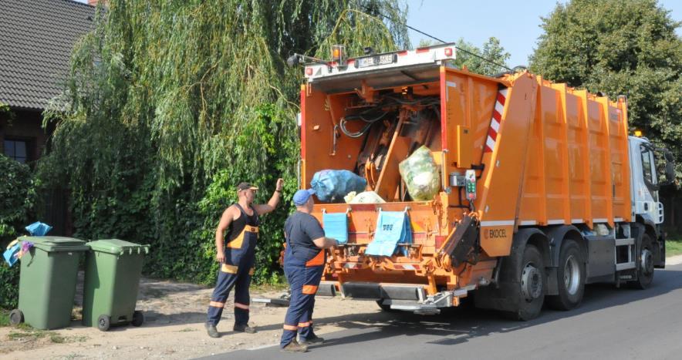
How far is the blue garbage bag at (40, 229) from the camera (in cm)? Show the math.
Edge pixels: (24, 228), (52, 228)
Actual size ≈ 32.0 cm
Size in the image = 52 − 24 = 28 px
Focal length ≈ 710 px
Distance from the camera = focal length × actual size ÷ size in the image = 710 × 32.0 ÷ 28 = 811.4 cm
